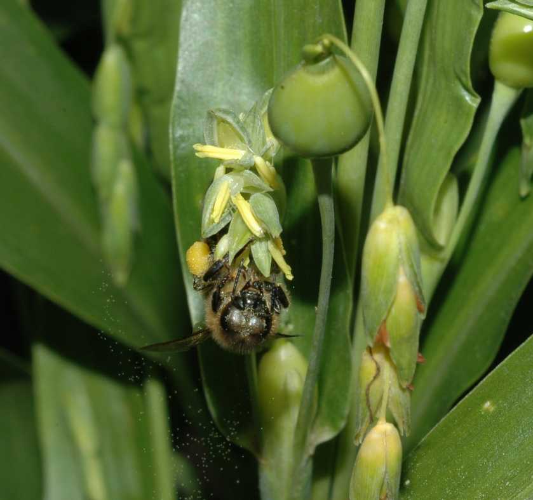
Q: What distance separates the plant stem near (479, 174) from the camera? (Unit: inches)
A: 5 in
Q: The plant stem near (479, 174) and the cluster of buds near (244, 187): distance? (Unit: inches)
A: 1 in
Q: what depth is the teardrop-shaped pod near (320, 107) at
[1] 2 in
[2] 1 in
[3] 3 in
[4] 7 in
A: 3
